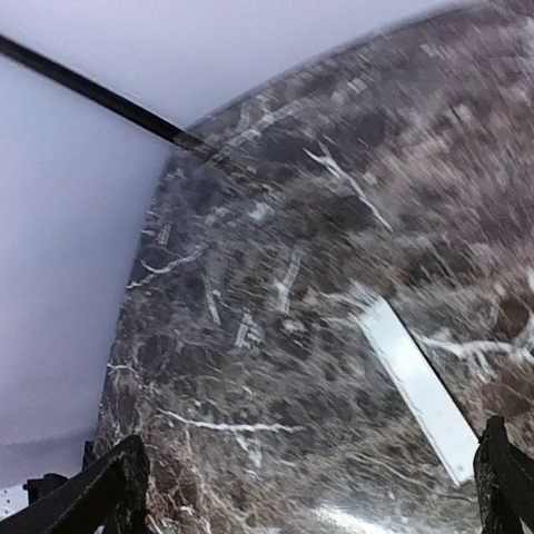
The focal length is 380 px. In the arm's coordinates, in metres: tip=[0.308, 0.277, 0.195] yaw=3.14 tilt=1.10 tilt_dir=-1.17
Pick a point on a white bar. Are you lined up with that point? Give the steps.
White bar: pixel (447, 431)
Going straight down, the gripper lands at: (478, 449)
Offset right in the picture ≈ -0.020 m
Offset up in the picture ≈ 0.016 m
Picture right, in the arm's axes = (cos(yaw), sin(yaw)) = (cos(3.14), sin(3.14)) = (-1.000, 0.002)
Picture up, in the arm's axes = (-sin(yaw), cos(yaw)) = (-0.002, -1.000)
Move = offset right × picture right + offset up × picture up = -0.020 × (-1.000, 0.002) + 0.016 × (-0.002, -1.000) = (0.020, -0.016) m
Goal = tip + move = (0.308, 0.277) + (0.020, -0.016) = (0.328, 0.261) m
Length of the move = √(0.020² + (-0.016)²) = 0.026 m
Lined up (within 0.02 m)? 0.026 ≥ 0.02, so no
